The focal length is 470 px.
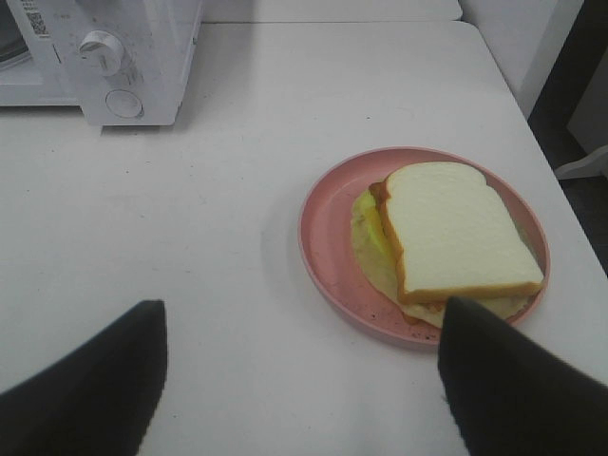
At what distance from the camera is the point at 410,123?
0.548 metres

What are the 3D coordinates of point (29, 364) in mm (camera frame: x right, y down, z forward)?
(-207, 117, 362)

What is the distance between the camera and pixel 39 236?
44.0cm

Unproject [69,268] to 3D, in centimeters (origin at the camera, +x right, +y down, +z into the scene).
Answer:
(-20.4, 5.1, 41.7)

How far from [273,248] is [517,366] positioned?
35.2 centimetres

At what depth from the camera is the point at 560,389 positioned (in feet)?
0.253

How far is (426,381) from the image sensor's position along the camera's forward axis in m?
0.354

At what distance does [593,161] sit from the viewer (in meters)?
1.302

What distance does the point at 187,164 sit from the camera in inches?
19.74

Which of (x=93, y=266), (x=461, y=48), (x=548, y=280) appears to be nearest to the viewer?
(x=548, y=280)

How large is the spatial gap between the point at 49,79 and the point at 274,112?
23.2 centimetres

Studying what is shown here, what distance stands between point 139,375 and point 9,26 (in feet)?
1.970

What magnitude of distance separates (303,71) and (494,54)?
0.849 ft

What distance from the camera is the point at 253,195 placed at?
0.474 m

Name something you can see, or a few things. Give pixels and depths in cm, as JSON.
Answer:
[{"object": "sandwich", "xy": [455, 233], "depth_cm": 37.9}, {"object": "microwave", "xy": [132, 58], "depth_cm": 45.1}, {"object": "pink plate", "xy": [317, 238], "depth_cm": 42.8}]

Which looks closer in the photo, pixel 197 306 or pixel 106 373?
pixel 106 373

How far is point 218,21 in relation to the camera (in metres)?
0.692

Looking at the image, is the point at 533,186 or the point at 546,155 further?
the point at 546,155
